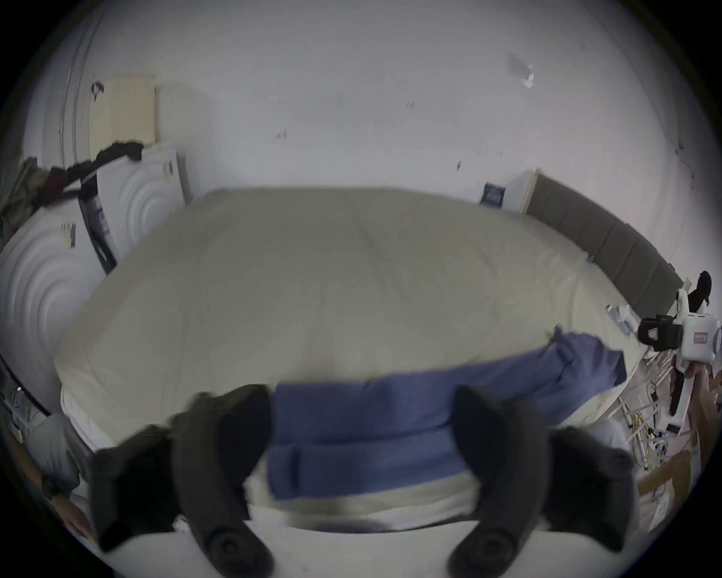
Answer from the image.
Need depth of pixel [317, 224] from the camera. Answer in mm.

695 millimeters.

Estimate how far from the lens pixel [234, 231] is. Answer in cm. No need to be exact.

64 centimeters.

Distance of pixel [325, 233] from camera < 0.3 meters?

No.

